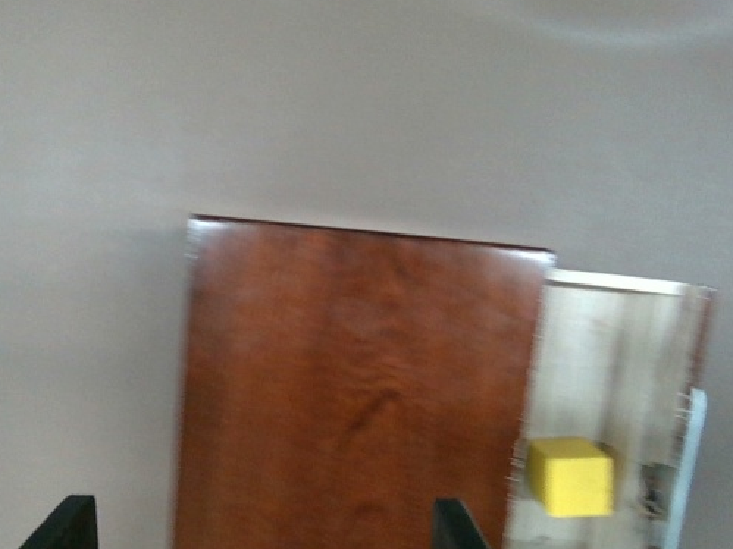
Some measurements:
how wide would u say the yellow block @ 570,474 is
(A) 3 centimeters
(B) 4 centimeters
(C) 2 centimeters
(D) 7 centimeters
D
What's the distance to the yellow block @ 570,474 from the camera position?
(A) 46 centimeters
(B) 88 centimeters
A
